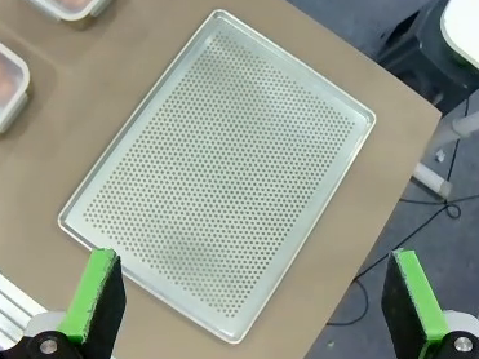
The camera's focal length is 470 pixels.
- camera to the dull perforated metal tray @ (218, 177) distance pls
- ~664mm.
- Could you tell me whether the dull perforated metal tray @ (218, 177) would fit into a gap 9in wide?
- Nope.
